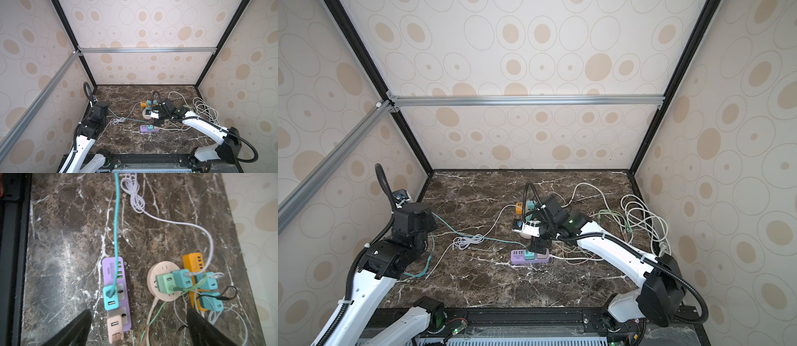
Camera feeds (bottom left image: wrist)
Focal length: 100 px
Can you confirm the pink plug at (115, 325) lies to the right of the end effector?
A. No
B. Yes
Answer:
A
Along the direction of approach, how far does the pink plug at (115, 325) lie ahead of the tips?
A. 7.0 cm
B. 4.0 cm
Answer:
B
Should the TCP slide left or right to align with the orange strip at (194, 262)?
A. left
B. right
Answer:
B
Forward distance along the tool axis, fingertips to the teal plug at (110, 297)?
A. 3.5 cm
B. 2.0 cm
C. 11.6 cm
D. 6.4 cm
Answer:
D
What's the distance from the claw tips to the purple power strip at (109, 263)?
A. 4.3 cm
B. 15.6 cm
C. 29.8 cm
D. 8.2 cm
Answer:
B
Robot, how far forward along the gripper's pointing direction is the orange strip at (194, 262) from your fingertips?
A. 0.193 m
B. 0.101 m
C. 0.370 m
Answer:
A
